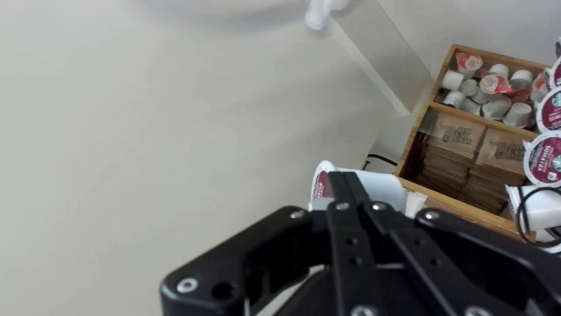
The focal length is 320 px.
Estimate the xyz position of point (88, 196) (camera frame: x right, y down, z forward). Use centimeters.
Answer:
(-20.0, 3.8, 33.2)

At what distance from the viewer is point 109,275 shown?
0.341m

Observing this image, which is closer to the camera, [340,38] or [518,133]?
[518,133]

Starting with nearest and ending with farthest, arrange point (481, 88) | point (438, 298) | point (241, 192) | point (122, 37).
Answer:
point (438, 298) < point (122, 37) < point (241, 192) < point (481, 88)

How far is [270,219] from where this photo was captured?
11.5 cm

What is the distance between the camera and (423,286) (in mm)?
82

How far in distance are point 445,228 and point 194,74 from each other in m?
0.351

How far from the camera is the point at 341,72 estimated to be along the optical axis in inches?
20.40

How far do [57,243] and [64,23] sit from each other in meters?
0.220

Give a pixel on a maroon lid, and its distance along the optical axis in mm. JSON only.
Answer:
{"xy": [545, 158], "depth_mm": 295}

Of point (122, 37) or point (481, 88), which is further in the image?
point (481, 88)

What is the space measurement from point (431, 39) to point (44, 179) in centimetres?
58.0

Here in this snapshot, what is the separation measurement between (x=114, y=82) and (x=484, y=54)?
0.537 meters

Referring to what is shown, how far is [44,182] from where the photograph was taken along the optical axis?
312mm

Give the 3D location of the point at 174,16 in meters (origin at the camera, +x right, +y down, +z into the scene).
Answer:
(-0.130, -0.170, 0.384)

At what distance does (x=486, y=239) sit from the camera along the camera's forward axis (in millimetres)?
106

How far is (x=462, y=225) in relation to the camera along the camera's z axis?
11.4 centimetres

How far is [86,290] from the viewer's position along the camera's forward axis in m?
0.330
